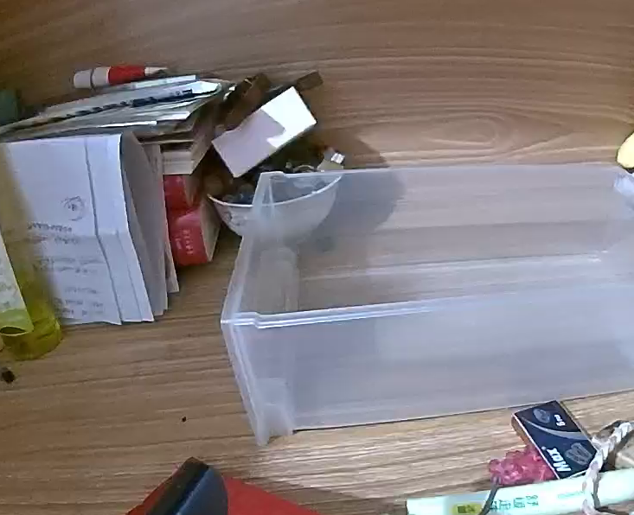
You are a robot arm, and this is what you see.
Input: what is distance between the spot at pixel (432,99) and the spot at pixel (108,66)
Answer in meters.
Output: Around 0.285 m, point to point.
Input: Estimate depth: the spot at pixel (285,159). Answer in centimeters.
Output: Close to 41.1 cm.
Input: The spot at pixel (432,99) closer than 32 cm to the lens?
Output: no
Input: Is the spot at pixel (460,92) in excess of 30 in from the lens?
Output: no
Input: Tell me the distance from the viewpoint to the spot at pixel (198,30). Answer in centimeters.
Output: The spot at pixel (198,30) sits about 41.1 cm away.
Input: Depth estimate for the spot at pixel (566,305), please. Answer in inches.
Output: 8.4 in from the camera.
